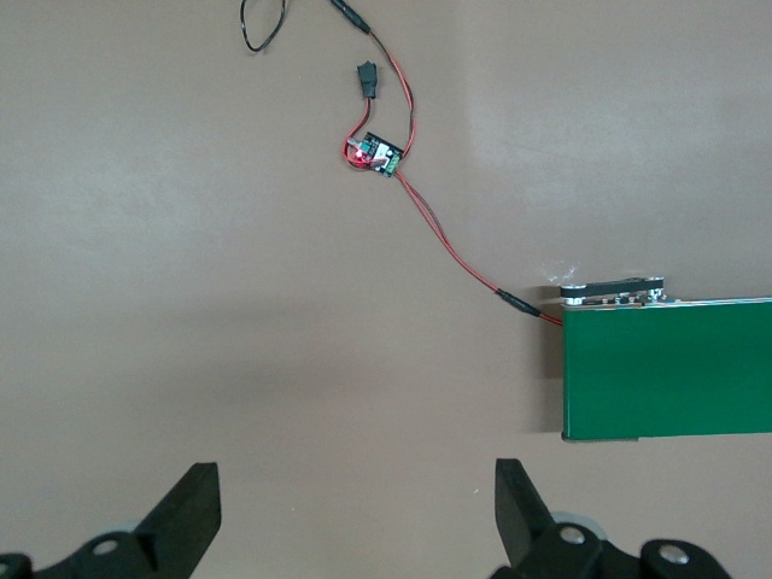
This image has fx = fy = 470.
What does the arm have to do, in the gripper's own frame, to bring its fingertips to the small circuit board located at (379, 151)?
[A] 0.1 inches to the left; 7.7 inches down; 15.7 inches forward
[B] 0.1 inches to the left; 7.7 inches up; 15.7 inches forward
[B] 0.1 inches to the left; 7.7 inches up; 15.7 inches forward
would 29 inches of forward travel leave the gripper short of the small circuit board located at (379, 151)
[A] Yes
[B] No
[B] No
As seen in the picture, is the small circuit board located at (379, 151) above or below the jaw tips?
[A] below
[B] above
[B] above
